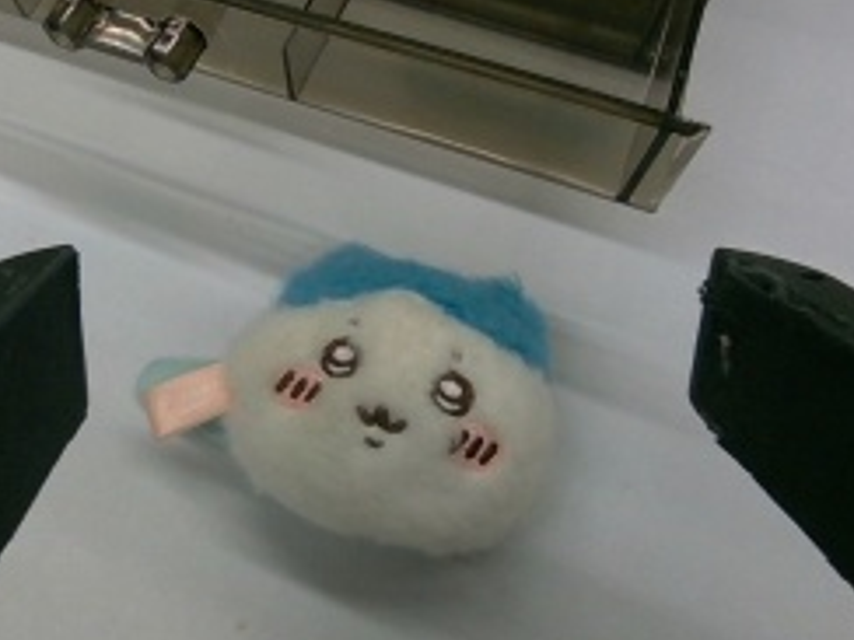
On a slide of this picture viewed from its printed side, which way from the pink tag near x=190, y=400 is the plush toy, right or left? Right
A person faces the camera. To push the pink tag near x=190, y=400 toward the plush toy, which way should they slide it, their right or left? Left
